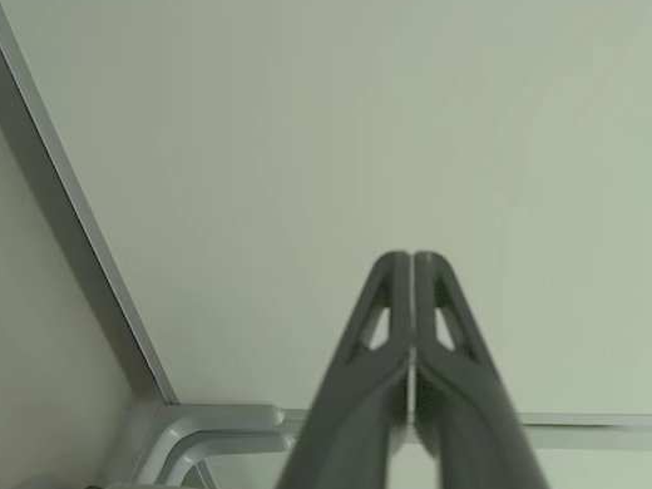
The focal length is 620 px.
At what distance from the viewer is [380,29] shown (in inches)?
21.84

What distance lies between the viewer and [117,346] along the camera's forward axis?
942 millimetres

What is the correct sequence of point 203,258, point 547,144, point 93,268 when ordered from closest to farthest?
point 547,144 → point 203,258 → point 93,268

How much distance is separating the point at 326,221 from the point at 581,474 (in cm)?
57.6

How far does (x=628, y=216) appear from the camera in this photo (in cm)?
61.6

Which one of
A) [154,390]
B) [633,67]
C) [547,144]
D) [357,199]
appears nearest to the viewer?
[633,67]

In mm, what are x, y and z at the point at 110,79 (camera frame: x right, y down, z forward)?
(-215, -167, 637)

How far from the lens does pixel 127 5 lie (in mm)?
586

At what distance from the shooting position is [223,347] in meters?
0.853

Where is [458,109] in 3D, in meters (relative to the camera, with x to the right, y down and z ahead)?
(0.130, -0.133, 0.586)

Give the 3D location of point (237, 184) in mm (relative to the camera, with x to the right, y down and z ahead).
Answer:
(-95, -66, 688)

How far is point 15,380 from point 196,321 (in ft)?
0.706

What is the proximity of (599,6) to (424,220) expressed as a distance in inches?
10.97

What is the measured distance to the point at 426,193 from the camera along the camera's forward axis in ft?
2.139

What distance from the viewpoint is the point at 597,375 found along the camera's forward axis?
30.25 inches

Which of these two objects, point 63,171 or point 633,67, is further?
point 63,171

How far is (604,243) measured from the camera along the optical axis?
25.37 inches

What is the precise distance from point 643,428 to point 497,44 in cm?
59.5

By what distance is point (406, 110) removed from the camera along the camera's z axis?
0.599 metres

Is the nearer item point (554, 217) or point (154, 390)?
point (554, 217)

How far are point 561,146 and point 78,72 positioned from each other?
49.1cm

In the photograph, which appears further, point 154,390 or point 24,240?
point 154,390

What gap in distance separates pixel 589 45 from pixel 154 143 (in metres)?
0.450
